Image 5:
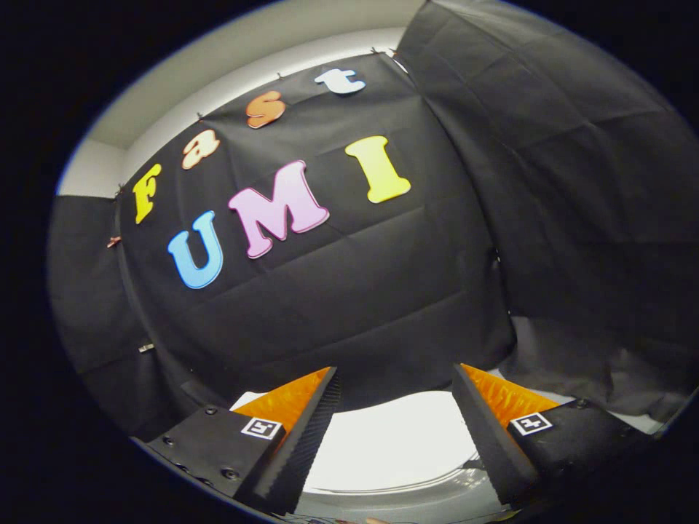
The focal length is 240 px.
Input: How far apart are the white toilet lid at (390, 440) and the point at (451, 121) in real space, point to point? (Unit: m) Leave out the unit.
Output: 1.161
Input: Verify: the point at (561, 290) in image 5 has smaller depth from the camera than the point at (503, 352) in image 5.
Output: Yes.
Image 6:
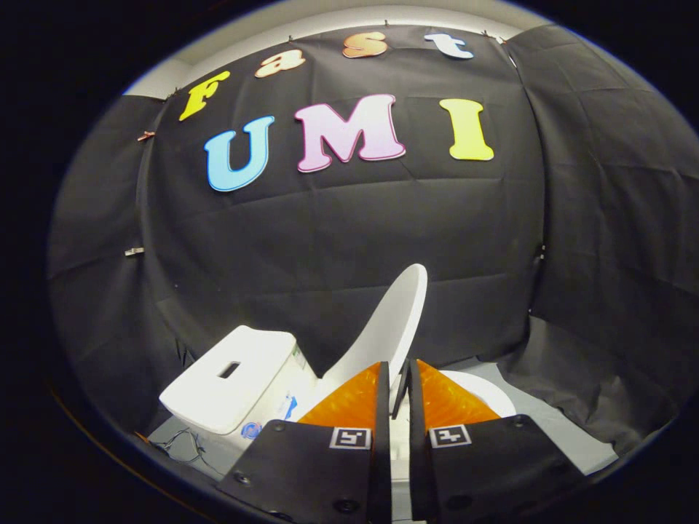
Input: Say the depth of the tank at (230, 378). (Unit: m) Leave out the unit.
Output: 0.358
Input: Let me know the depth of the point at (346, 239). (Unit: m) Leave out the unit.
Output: 0.747
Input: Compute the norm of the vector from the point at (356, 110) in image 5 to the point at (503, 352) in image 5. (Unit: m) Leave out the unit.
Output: 1.380
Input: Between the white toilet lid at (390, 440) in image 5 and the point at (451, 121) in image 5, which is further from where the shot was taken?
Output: point at (451, 121) in image 5
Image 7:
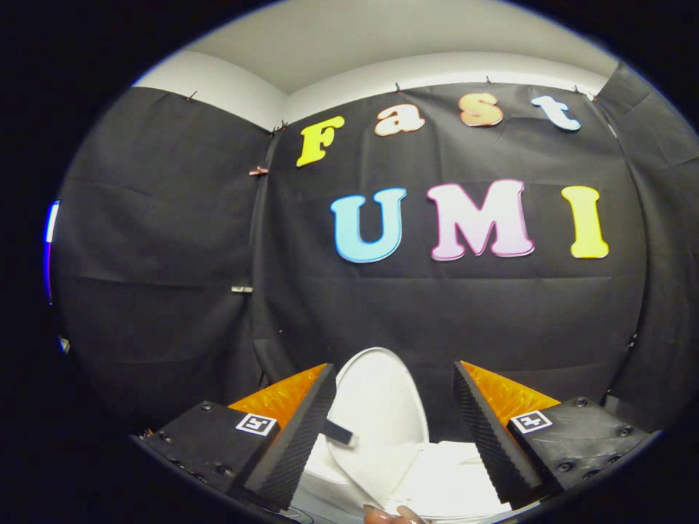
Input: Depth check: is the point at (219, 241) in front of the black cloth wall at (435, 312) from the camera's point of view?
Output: No.
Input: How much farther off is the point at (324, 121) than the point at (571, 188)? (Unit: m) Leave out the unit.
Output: 0.627
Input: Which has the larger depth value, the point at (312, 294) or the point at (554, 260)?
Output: point at (312, 294)
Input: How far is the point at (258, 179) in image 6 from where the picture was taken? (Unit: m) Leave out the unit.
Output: 0.738
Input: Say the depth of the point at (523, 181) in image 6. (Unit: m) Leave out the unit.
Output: 0.615
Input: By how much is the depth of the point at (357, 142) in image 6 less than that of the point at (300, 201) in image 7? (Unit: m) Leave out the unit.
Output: 0.440
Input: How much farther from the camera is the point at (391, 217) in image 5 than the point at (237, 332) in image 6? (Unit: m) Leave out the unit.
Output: 0.259
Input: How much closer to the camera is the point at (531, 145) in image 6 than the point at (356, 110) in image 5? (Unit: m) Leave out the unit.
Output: 0.231
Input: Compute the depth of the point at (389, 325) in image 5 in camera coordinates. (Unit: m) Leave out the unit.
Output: 0.816
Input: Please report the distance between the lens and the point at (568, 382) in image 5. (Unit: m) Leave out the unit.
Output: 0.474
